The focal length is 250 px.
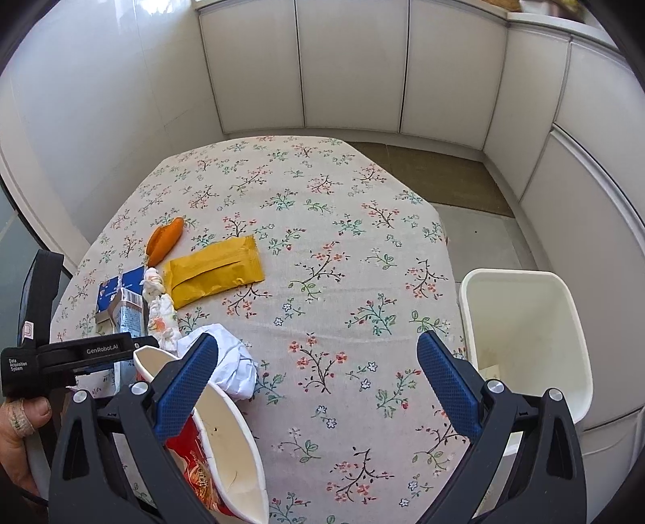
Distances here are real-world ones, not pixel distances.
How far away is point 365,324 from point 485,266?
1.803ft

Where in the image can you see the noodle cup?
(226,448)

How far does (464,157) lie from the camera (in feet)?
3.011

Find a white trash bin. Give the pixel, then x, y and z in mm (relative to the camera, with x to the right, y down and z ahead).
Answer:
(524, 334), at (367, 121, 316)

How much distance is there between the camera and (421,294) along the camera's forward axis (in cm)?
25.2

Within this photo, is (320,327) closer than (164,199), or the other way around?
(320,327)

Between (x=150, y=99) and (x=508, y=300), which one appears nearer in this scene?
(x=508, y=300)

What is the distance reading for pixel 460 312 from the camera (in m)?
0.238

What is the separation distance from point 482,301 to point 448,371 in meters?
0.278

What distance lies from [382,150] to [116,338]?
1.072 meters

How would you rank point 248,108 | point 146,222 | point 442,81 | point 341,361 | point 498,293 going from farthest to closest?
point 248,108 > point 442,81 > point 146,222 > point 498,293 > point 341,361

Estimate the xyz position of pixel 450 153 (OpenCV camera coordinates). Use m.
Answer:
(0.601, -0.512, 0.923)

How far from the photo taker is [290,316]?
0.808 ft

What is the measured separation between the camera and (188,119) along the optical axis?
2.393 feet

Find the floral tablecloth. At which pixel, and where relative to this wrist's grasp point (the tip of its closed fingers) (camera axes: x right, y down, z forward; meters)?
(322, 225), offset (0.005, -0.090, 0.193)

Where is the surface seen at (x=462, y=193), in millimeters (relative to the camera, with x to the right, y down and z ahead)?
(533, -270, 773)

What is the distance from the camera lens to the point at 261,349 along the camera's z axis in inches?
8.93

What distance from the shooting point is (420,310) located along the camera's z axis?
0.240 metres

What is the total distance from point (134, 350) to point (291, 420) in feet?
0.470

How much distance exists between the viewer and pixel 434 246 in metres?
0.293
